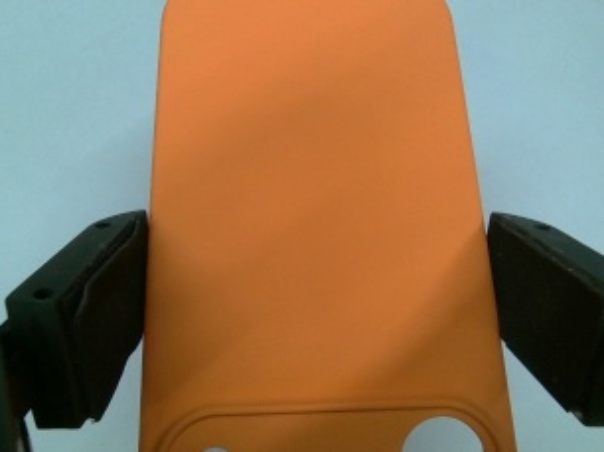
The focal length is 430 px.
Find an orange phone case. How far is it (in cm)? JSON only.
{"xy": [322, 330], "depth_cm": 8.3}
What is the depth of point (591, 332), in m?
0.06
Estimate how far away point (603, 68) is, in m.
0.20
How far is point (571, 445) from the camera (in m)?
0.16
